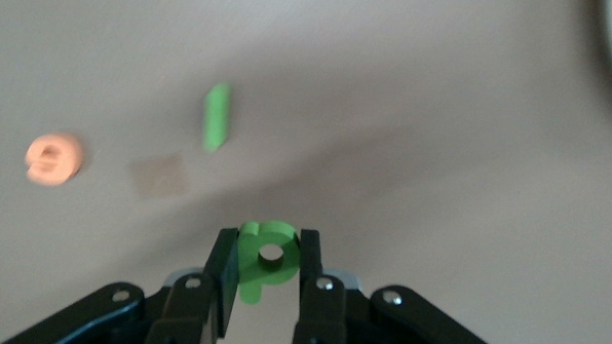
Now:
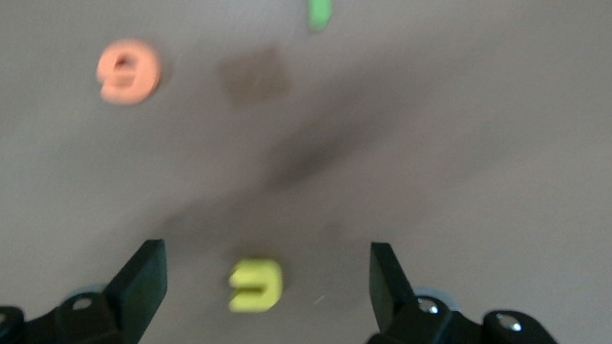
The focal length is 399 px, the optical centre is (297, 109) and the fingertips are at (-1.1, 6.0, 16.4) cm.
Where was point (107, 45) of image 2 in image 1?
[36, 138]
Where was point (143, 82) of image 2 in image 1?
[63, 169]
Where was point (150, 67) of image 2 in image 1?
[70, 159]
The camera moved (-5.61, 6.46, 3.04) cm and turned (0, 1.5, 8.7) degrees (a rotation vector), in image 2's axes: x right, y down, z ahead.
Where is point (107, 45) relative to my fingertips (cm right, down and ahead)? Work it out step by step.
Match in image 1: (36, 138)
Lens distortion: small
With the camera's turn undone = (36, 138) rotated by (0, -1.5, -8.7) degrees = (28, 179)
Shift in y = 179 - 45 = 134 px
Pixels from centre = 179 - 109 = 70 px
Depth = (focal length · move down - pixels from centre · move ahead) / shift = (399 · 6.46 - 70 · 3.04) / 134 = (2577.54 - 212.8) / 134 = 2364.74 / 134 = 17.6 cm
Right of the camera = (x - centre x) · depth / focal length = (107 - 297) · 17.6 / 399 = -8.4 cm
Down from the camera = (y - centre y) · depth / focal length = (45 - 109) · 17.6 / 399 = -2.8 cm
From the fingertips = (right, down, depth) - fingertips = (-8.4, -2.8, 17.6) - (-1.1, 6.0, 16.4) = (-7.3, -8.8, 1.2) cm
Would the fingertips close on that exact spot? no
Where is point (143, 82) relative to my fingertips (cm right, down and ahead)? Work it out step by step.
Match in image 1: (63, 169)
Lens distortion: small
With the camera's turn undone = (63, 169) rotated by (0, -1.5, -8.7) degrees = (61, 206)
Shift in y = 206 - 82 = 124 px
Pixels from centre = 206 - 109 = 97 px
Depth = (focal length · move down - pixels from centre · move ahead) / shift = (399 · 6.46 - 97 · 3.04) / 124 = (2577.54 - 294.88) / 124 = 2282.66 / 124 = 18.4 cm
Right of the camera = (x - centre x) · depth / focal length = (143 - 297) · 18.4 / 399 = -7.1 cm
Down from the camera = (y - centre y) · depth / focal length = (82 - 109) · 18.4 / 399 = -1.2 cm
From the fingertips = (right, down, depth) - fingertips = (-7.1, -1.2, 18.4) - (-1.1, 6.0, 16.4) = (-6.0, -7.2, 2.0) cm
Would the fingertips close on that exact spot? no
